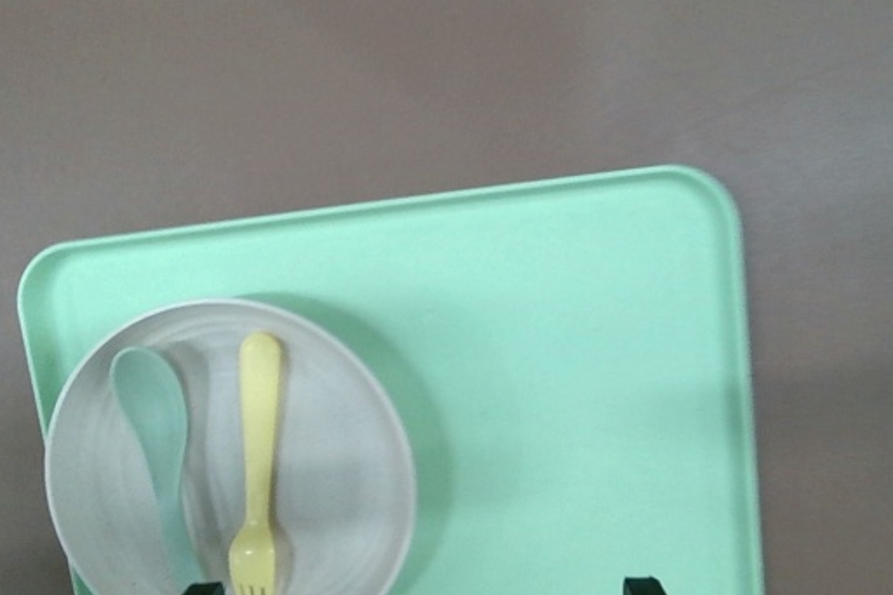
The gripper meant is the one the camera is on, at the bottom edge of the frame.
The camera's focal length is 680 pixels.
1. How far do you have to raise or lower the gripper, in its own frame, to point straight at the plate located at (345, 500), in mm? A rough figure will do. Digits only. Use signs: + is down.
+47
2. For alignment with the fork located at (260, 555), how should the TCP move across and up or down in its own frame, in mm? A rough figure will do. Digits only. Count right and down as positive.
-101, +77
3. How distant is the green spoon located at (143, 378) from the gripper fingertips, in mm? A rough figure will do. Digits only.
244
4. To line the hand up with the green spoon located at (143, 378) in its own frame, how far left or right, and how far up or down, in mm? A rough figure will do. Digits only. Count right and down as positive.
-156, -22
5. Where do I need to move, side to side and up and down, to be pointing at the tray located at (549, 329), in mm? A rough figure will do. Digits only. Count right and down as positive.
+53, -46
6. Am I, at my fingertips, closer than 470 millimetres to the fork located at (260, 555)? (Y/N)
Y
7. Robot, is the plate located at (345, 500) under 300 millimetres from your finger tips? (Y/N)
Y
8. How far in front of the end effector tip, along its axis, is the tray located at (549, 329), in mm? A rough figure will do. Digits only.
191
